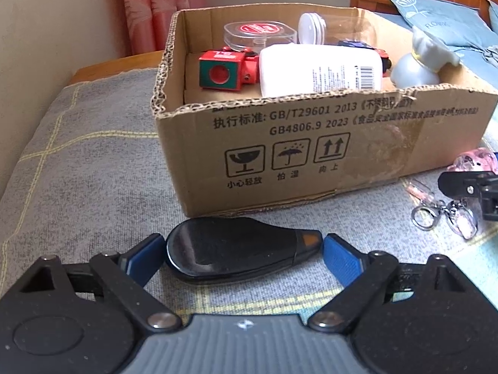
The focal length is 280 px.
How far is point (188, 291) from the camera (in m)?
0.136
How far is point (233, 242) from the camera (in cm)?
13.8
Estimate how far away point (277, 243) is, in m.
0.138
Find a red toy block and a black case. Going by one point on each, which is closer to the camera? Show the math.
Red toy block: at (225, 70), depth ≈ 22.5 cm
Black case: at (236, 253), depth ≈ 13.4 cm
Comparison: 13.4 < 22.5
Closer to the camera: black case
